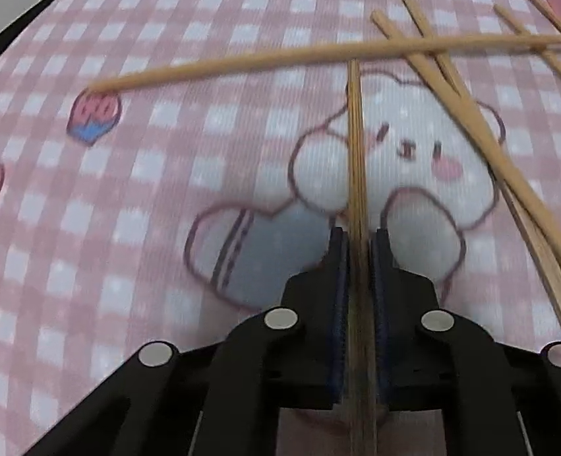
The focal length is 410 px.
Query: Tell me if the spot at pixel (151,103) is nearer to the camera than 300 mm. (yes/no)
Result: Yes
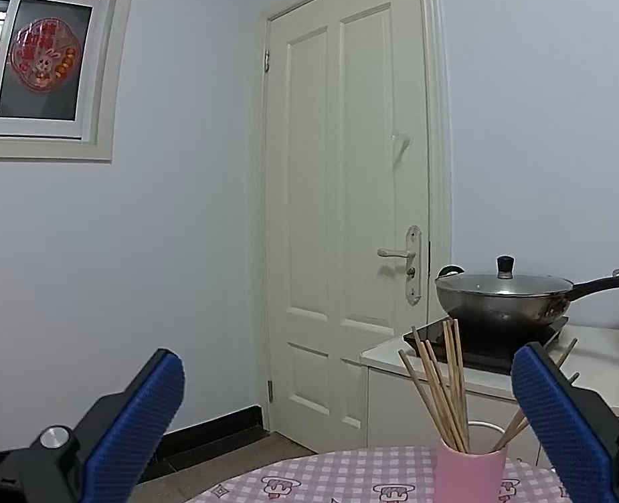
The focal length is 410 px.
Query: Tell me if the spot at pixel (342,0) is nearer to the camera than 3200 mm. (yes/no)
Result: Yes
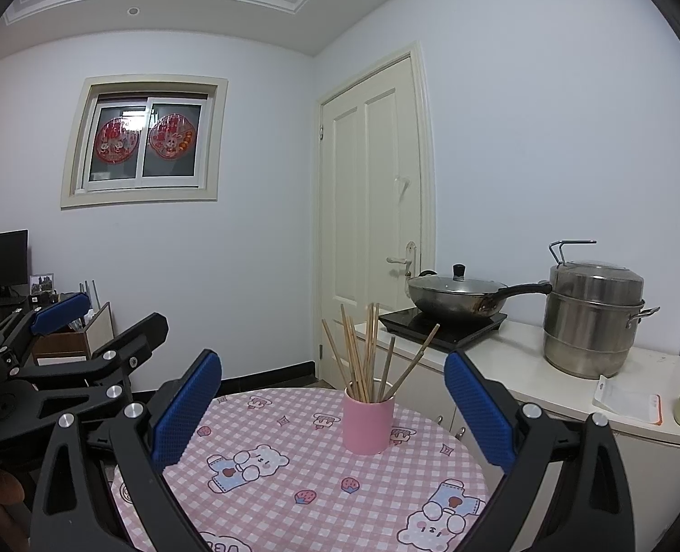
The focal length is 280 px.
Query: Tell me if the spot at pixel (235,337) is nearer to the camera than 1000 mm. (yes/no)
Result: No
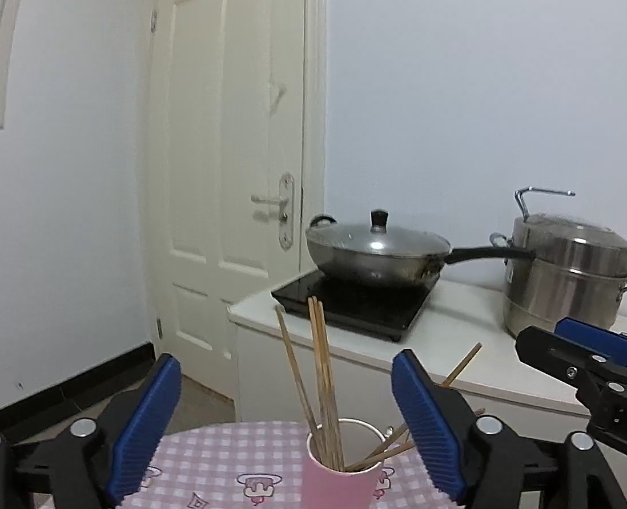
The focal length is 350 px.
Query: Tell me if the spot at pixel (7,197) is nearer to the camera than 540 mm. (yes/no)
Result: No
